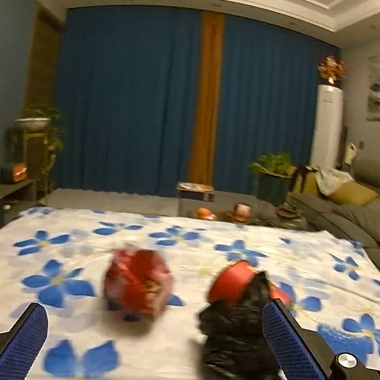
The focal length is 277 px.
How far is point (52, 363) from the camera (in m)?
0.22
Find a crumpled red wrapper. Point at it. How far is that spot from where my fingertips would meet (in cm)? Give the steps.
Where the fingertips would meet: at (155, 302), depth ~ 13.1 cm
Crumpled red wrapper: at (138, 288), depth ~ 26.7 cm
Forward = object depth - fingertip depth = 26.7 - 13.1 = 13.6 cm
Right of the fingertips ~ -1.6 cm
Down from the fingertips ~ 2.3 cm
Straight-line distance = sqrt(forward**2 + right**2 + down**2) = sqrt(13.6**2 + (-1.6)**2 + 2.3**2) = 13.9 cm
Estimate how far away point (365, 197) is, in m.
1.85
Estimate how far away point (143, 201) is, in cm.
302.4
